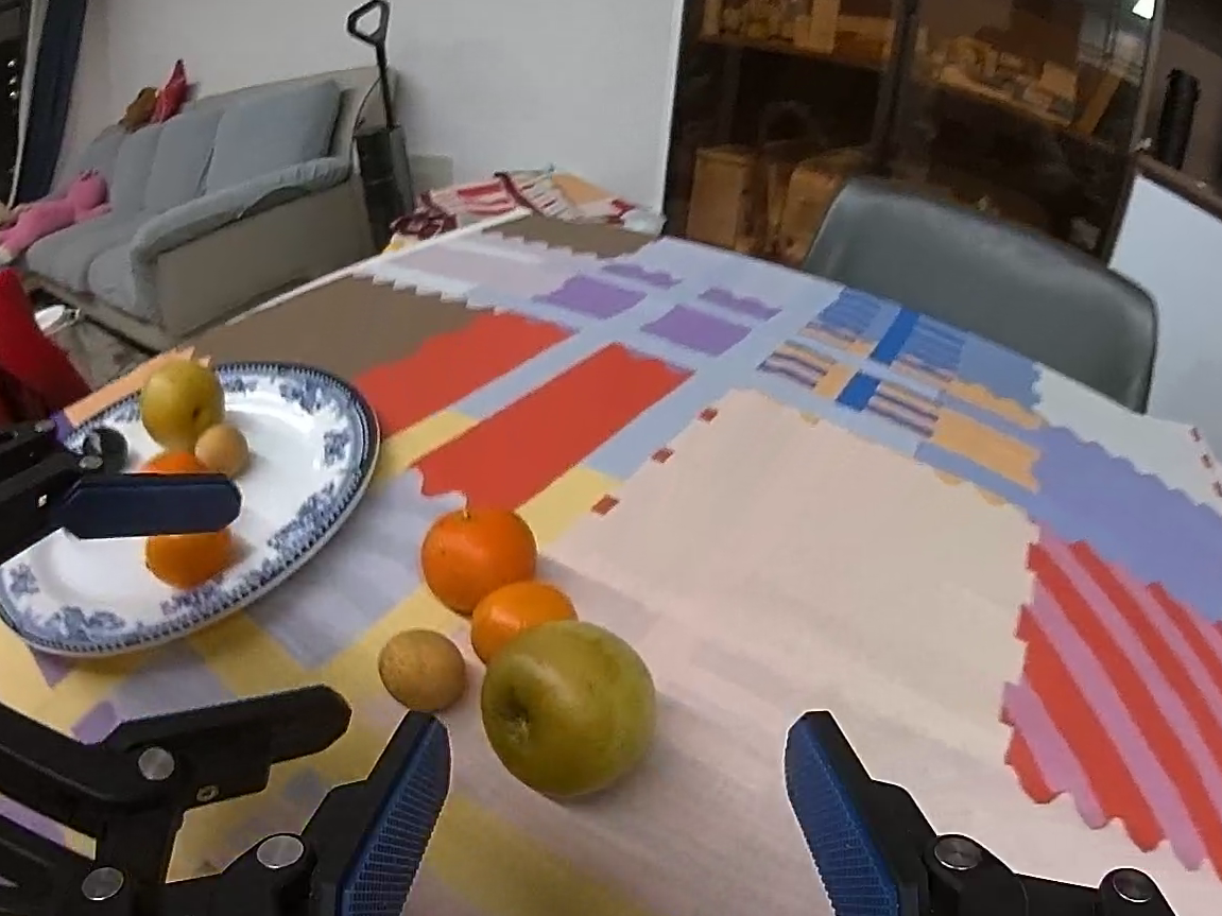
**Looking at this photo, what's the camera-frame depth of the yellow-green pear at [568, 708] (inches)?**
6.3 in.

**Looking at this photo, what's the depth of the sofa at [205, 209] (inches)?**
53.1 in.

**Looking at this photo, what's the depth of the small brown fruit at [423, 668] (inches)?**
7.5 in.

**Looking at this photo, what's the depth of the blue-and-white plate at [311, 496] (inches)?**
10.3 in.

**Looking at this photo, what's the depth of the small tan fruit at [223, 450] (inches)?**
10.5 in.

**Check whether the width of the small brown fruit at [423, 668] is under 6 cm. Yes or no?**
Yes.

